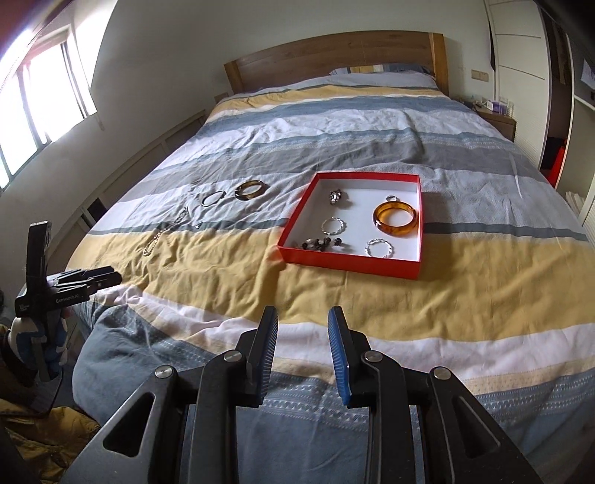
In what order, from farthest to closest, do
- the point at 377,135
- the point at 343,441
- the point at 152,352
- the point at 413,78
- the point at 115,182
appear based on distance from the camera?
the point at 115,182, the point at 413,78, the point at 377,135, the point at 152,352, the point at 343,441

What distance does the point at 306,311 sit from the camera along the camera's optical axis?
0.963 ft

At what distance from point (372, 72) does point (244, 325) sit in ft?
5.597

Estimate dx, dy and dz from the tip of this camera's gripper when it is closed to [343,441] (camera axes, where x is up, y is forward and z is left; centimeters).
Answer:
(-14.5, 3.6, -3.8)

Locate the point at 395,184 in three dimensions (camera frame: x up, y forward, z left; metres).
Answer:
(0.133, 0.399, -0.175)

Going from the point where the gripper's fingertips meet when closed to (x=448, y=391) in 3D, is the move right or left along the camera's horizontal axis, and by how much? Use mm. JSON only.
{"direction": "right", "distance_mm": 45}

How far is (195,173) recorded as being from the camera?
2.361 feet

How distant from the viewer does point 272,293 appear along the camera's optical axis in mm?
322

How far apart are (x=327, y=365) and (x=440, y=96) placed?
1.449m

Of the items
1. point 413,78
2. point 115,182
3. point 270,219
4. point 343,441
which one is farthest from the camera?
point 115,182

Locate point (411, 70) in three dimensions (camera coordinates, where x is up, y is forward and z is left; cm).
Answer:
(131.7, 110.8, -77.7)

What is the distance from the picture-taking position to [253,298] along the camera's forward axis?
1.035 ft

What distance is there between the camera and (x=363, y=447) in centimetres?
15.6

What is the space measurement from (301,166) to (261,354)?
537mm

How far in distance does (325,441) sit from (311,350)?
0.105 meters

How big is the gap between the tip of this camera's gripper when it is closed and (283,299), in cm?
18.9

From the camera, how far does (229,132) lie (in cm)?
104.3

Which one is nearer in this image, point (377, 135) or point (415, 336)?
point (415, 336)

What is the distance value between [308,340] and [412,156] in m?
0.459

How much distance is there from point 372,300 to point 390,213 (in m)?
0.170

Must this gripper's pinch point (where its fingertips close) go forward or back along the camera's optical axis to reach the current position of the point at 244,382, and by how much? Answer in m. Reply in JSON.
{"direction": "back", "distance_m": 0.062}

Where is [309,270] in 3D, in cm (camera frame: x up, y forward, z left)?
(-2.4, 33.4, -1.0)

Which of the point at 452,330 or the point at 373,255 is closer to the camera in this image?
the point at 452,330

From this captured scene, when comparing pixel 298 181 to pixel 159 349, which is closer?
pixel 159 349

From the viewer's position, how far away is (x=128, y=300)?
366mm

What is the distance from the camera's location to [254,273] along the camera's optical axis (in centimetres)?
35.2

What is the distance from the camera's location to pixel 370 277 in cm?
30.4
